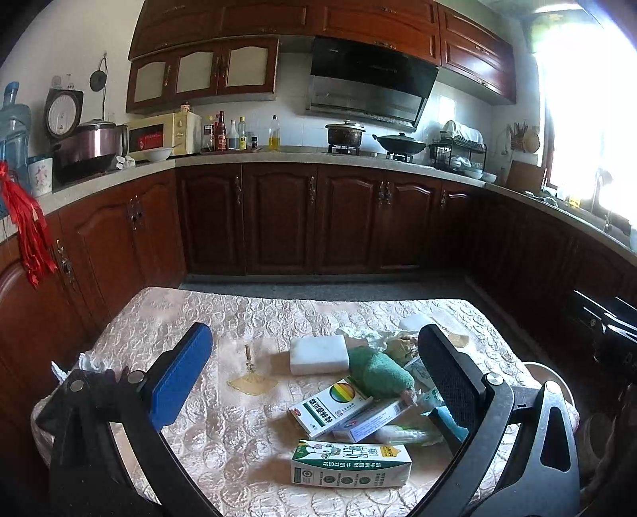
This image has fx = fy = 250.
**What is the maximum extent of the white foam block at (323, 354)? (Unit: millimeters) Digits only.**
84

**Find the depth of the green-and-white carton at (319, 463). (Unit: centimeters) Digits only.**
17.5

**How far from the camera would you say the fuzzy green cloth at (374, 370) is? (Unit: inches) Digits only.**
11.7

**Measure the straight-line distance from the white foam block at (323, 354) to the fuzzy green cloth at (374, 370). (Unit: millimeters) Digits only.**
82

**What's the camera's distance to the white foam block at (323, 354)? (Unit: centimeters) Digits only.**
34.5

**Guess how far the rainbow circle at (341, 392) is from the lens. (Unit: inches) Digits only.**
11.4

